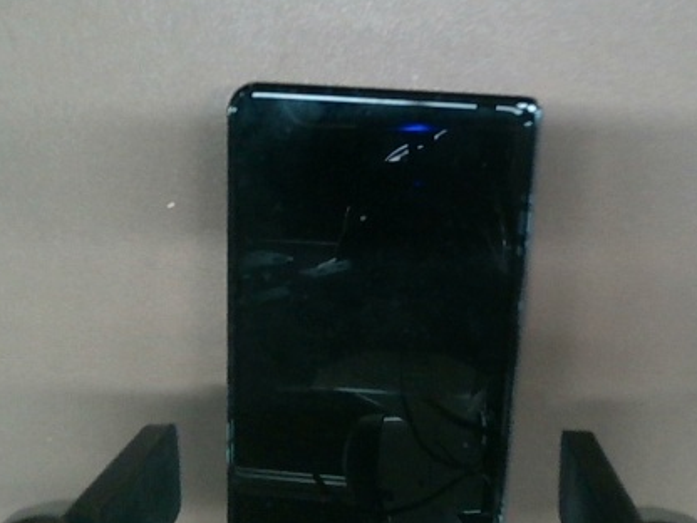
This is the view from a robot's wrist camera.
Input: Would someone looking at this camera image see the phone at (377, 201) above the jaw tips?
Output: yes
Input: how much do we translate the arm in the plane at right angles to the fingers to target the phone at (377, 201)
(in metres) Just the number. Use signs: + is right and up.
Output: +0.002, +0.063
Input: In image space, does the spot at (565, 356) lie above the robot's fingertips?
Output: yes
